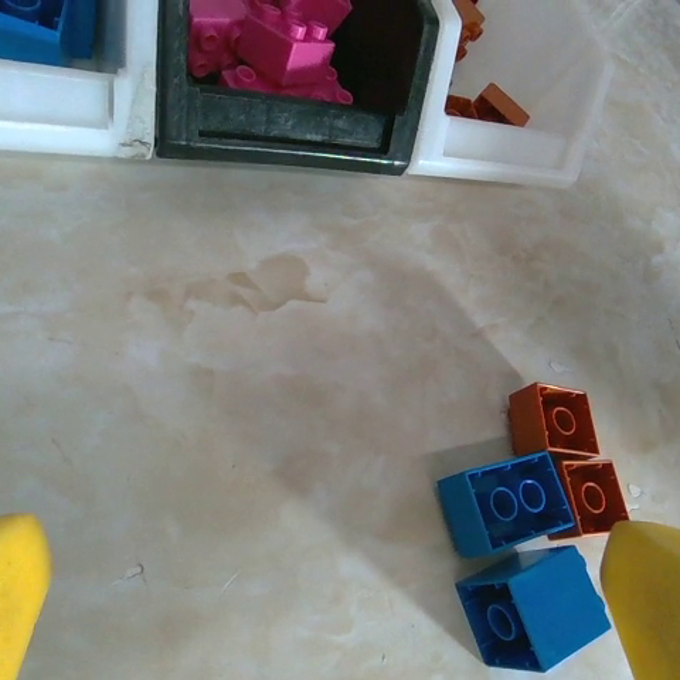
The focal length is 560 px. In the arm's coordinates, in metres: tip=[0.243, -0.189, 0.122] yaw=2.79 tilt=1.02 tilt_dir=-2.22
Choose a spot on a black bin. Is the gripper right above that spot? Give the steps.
Black bin: at (288, 135)
Spot straight below the gripper: (181, 592)
Error right in the picture ~ 0.016 m
Error up in the picture ~ 0.177 m
Picture right, in the arm's axes = (cos(yaw), sin(yaw)) = (cos(2.79), sin(2.79)) = (-0.939, 0.344)
Picture up, in the arm's axes = (-sin(yaw), cos(yaw)) = (-0.344, -0.939)
Move = error right * picture right + error up * picture up = 0.016 * (-0.939, 0.344) + 0.177 * (-0.344, -0.939) = (-0.076, -0.161) m
New position = tip + move = (0.243, -0.189) + (-0.076, -0.161) = (0.167, -0.350) m
Length of the move = sqrt((-0.076)**2 + (-0.161)**2) = 0.178 m
Lined up (within 0.02 m)? 0.178 >= 0.02, so no
